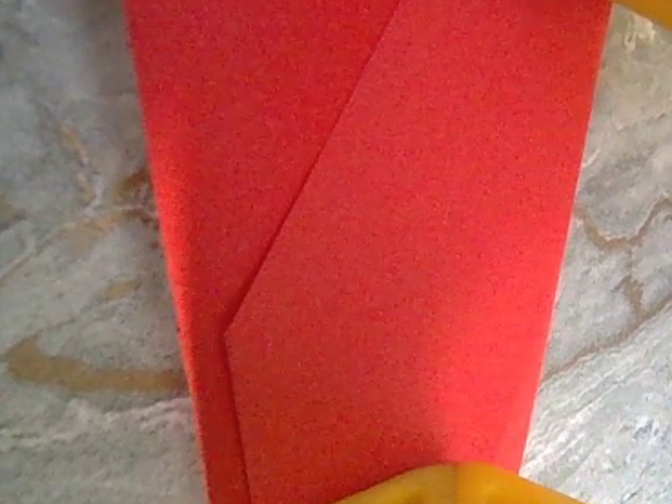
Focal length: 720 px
the paper seen at (374, 164) depth value:
3 in.
which nearer the point at (667, 332) or the point at (234, 146):
The point at (234, 146).
point-to-point distance the point at (234, 146)–the point at (416, 84):
1 in.
the point at (135, 444) z distance from camera:
3 in.
the point at (416, 84) depth from viewpoint:
3 in.
the point at (549, 53) observed depth:
3 in.
camera-to-point at (326, 202) distance:
3 in.
